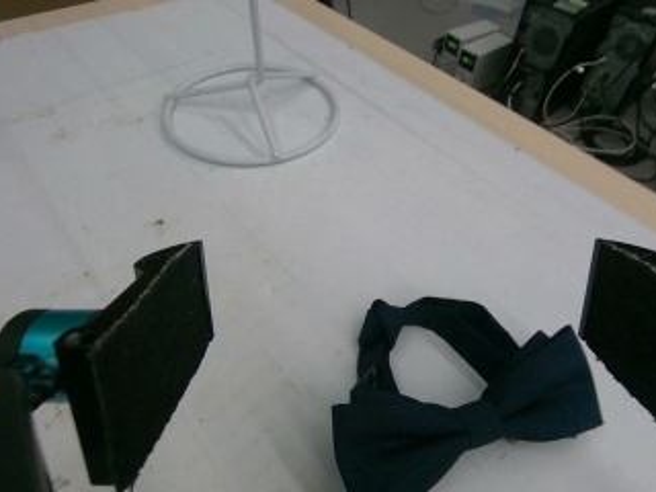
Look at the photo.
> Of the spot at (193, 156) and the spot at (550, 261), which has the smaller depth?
the spot at (550, 261)
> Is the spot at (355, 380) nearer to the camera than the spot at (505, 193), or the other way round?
the spot at (355, 380)
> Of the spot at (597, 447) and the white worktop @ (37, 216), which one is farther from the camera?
the white worktop @ (37, 216)
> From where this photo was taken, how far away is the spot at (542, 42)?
131.5 centimeters
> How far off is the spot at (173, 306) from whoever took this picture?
8.1 centimeters
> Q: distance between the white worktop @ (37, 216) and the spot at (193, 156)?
10.3 centimeters
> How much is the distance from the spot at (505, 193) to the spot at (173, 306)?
27.3 centimeters
